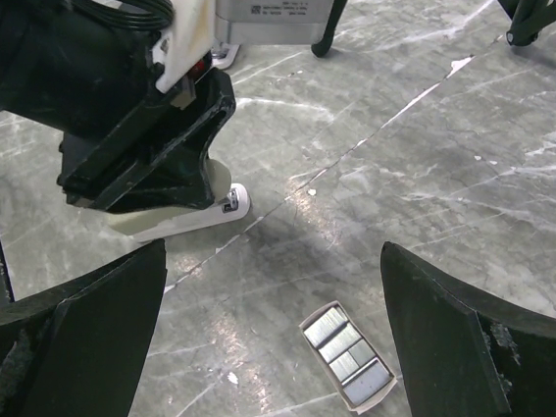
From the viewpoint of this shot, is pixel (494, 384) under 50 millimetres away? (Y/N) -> N.
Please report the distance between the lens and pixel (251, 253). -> 289 millimetres.
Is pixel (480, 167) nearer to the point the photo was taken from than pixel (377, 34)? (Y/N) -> Y.
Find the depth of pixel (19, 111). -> 153 millimetres.
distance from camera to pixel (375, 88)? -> 322 millimetres.
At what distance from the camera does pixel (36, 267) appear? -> 342 millimetres.
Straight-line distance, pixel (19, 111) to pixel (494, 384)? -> 179 millimetres.
